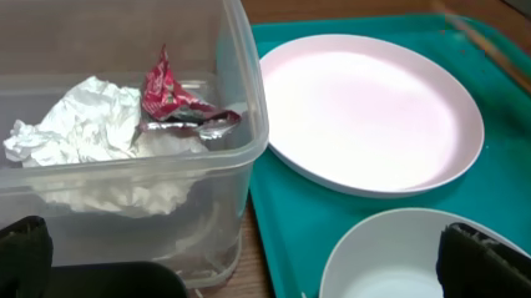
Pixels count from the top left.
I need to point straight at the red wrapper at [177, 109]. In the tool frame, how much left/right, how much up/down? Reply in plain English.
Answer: The alignment correction needed for the red wrapper at [177, 109] in the gripper frame is 1.7 in left and 1.9 in down.
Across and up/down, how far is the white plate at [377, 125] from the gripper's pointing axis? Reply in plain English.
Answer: Aligning the claw with the white plate at [377, 125] in the end effector's frame takes 4.2 in right and 3.7 in down.
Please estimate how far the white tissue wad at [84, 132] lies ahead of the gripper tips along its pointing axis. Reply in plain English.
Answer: Looking down the gripper's axis, the fingertips are behind the white tissue wad at [84, 132] by 6.0 in.
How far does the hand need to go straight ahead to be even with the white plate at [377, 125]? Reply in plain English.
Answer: To be level with the white plate at [377, 125], the gripper must still advance 8.4 in.
